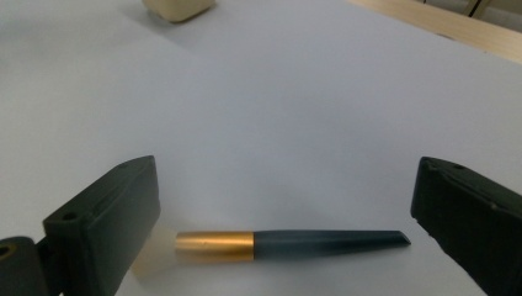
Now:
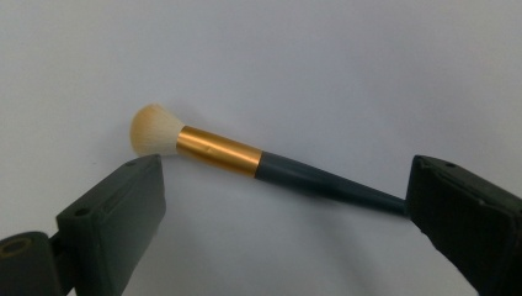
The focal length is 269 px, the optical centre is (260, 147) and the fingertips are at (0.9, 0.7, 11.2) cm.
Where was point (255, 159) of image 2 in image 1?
[249, 240]
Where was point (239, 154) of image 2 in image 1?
[233, 240]
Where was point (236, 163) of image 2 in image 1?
[233, 249]
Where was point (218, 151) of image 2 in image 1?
[214, 243]
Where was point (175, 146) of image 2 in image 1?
[174, 253]
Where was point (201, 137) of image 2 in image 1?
[195, 237]
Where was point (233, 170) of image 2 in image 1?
[232, 258]
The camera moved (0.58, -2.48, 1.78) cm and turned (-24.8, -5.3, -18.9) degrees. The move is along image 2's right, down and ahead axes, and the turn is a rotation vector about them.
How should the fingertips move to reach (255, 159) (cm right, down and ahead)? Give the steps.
Same point in image 1: (249, 240)
Lens distortion: small
With the camera's turn undone = (249, 240) rotated by (24.8, 5.3, 18.9) degrees = (264, 118)
Shift in y = 118 - 159 = -41 px
Pixels from centre = 118 - 147 = -29 px
Depth = (focal length * move down - pixels from centre * move ahead) / shift = (269 * (-2.48) - (-29) * 1.78) / (-41) = (-667.12 - (-51.62)) / (-41) = -615.5 / (-41) = 15.0 cm
Right of the camera = (x - centre x) * depth / focal length = (255 - 260) * 15.0 / 269 = -0.3 cm
Down from the camera = (y - centre y) * depth / focal length = (159 - 147) * 15.0 / 269 = 0.7 cm
From the fingertips = (right, down, depth) - fingertips = (-0.3, 0.7, 15.0) - (0.9, 0.7, 11.2) = (-1.2, 0.0, 3.8) cm
Between the fingers? no
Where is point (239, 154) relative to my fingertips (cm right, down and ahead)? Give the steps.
Same point in image 1: (233, 240)
Lens distortion: small
With the camera's turn undone = (233, 240) rotated by (24.8, 5.3, 18.9) degrees = (250, 113)
Shift in y = 113 - 154 = -41 px
Pixels from centre = 113 - 147 = -34 px
Depth = (focal length * move down - pixels from centre * move ahead) / shift = (269 * (-2.48) - (-34) * 1.78) / (-41) = (-667.12 - (-60.52)) / (-41) = -606.6 / (-41) = 14.8 cm
Right of the camera = (x - centre x) * depth / focal length = (239 - 260) * 14.8 / 269 = -1.2 cm
Down from the camera = (y - centre y) * depth / focal length = (154 - 147) * 14.8 / 269 = 0.4 cm
From the fingertips = (right, down, depth) - fingertips = (-1.2, 0.4, 14.8) - (0.9, 0.7, 11.2) = (-2.1, -0.3, 3.6) cm
Between the fingers? no
